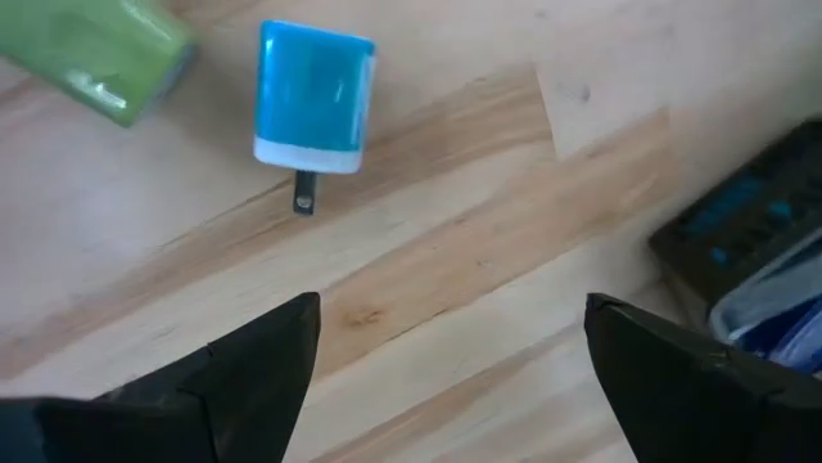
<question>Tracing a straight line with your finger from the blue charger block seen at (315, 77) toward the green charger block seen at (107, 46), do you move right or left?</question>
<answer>left</answer>
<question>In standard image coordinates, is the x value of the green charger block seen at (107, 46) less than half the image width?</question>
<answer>yes</answer>
